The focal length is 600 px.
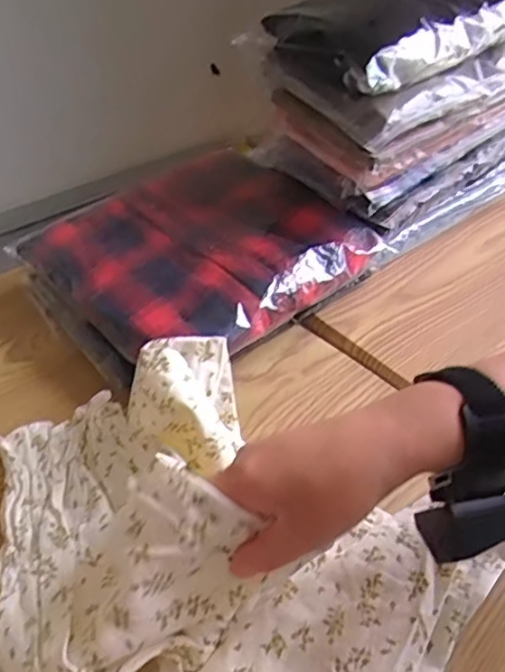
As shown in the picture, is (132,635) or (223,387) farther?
(223,387)

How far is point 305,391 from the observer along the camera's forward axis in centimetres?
52.4

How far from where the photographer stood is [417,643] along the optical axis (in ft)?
1.138

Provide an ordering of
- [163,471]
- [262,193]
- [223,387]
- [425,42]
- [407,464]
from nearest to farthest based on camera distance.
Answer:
[407,464] → [163,471] → [223,387] → [425,42] → [262,193]

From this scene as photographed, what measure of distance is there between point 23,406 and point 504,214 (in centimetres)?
59.3

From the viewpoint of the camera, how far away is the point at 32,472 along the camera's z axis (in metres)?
0.452

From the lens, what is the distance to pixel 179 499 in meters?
0.309

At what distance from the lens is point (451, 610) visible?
0.367m

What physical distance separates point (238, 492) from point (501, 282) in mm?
438

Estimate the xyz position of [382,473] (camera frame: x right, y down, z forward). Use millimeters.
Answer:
(63, 67, 292)

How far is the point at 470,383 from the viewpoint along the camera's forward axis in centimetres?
31.3

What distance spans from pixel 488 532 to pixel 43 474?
0.311 m

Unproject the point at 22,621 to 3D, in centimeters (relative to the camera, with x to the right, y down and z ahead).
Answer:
(-13.1, 16.3, 34.2)

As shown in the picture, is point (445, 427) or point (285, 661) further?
point (285, 661)

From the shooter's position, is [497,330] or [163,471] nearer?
[163,471]

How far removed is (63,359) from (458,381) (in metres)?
0.363

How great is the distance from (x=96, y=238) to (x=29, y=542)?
29.1 cm

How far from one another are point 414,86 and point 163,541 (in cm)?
44.7

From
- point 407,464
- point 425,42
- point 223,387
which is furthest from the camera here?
point 425,42

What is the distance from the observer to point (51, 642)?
32.1 centimetres

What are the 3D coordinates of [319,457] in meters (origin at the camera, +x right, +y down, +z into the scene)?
(0.033, 0.061, 0.297)

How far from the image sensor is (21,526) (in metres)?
0.412

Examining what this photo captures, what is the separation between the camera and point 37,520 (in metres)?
0.414
